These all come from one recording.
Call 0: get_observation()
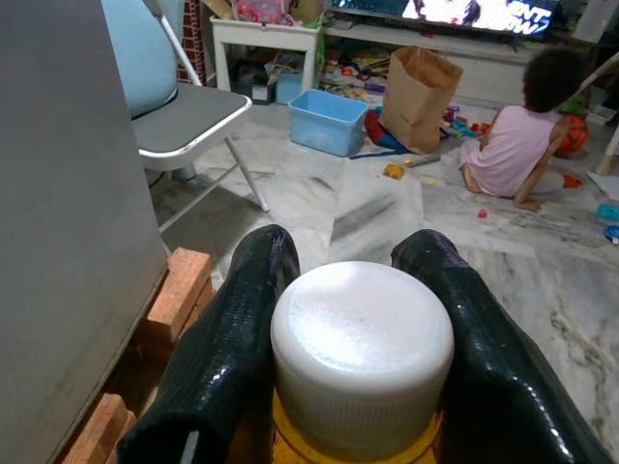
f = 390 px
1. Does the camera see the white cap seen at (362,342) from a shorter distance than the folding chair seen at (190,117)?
yes
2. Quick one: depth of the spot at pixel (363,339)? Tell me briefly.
About 0.06 metres from the camera.
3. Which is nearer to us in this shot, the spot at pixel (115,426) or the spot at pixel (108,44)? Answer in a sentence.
Pretty sure it's the spot at pixel (108,44).
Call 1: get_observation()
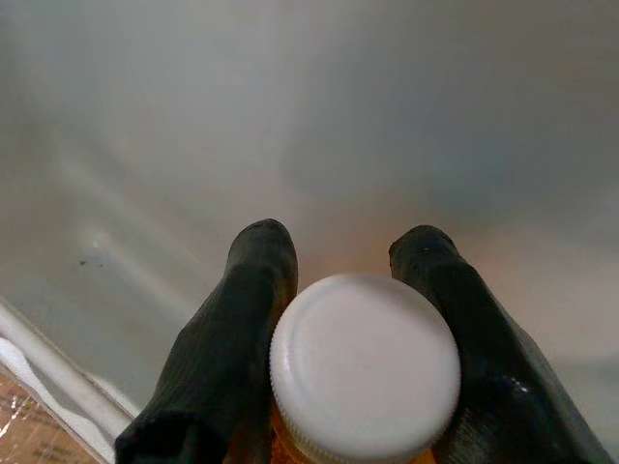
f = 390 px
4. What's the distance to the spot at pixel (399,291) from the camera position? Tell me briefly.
0.06 metres, roughly.
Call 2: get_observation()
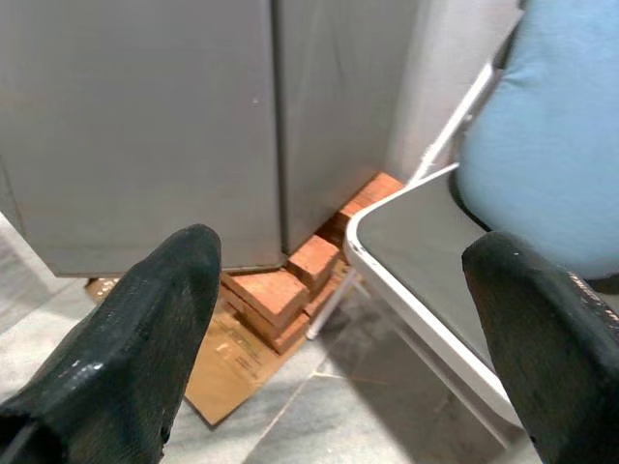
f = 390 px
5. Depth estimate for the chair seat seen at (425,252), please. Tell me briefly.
Roughly 0.56 metres.
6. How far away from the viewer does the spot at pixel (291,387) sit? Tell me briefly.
Roughly 0.83 metres from the viewpoint.
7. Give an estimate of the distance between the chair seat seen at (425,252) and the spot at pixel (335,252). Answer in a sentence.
My estimate is 0.30 metres.
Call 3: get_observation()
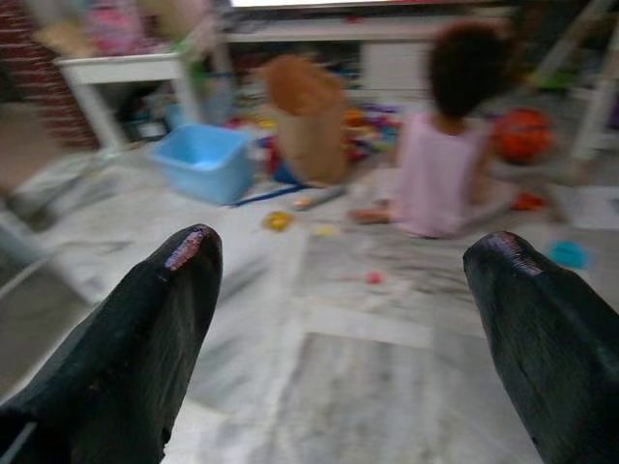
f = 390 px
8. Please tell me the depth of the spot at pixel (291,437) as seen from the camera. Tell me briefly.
Maybe 0.83 metres.
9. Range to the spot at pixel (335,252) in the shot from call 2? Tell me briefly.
Somewhere near 0.84 metres.
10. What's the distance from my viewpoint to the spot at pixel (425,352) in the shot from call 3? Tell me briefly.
Roughly 0.93 metres.
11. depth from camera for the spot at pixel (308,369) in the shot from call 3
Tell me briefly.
0.93 metres.
